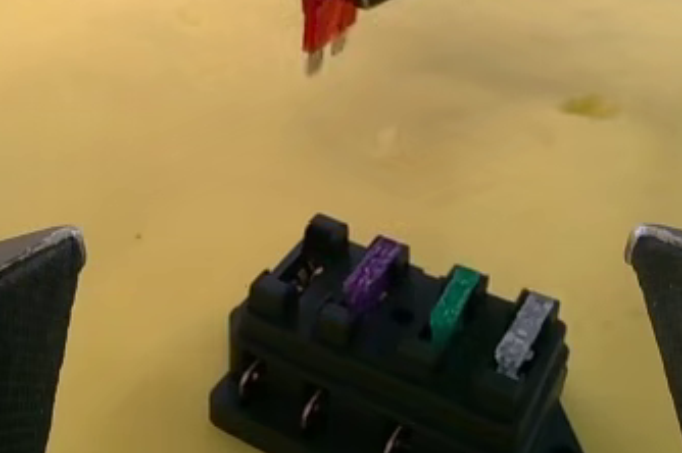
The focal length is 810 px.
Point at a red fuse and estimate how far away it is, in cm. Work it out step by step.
Position in the image: (325, 15)
Edge pixels: (303, 15), (354, 20)
Apparent size = sqrt((354 - 303)**2 + (20 - 15)**2) = 51 px
Physical size ~ 1.0 cm
Depth = focal length * physical size / apparent size = 810 * 1.0 / 51 = 15.9 cm
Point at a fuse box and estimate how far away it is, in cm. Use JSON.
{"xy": [401, 384], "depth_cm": 15.8}
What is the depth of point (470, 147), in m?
0.269
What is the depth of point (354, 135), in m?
0.273
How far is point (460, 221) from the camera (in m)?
0.236
